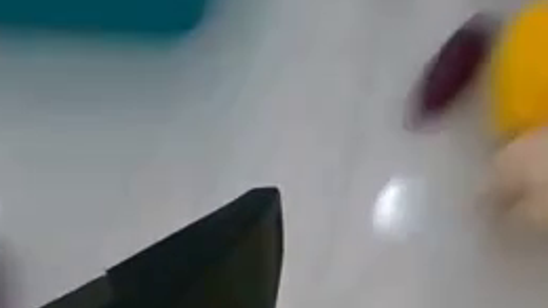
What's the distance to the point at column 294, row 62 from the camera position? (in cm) 31.5
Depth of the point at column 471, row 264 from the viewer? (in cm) 24.5
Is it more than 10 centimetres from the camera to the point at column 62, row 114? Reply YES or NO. YES.
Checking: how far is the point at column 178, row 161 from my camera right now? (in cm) 29.6
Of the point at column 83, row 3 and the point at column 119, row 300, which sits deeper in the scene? point at column 83, row 3
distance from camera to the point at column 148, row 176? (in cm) 29.4
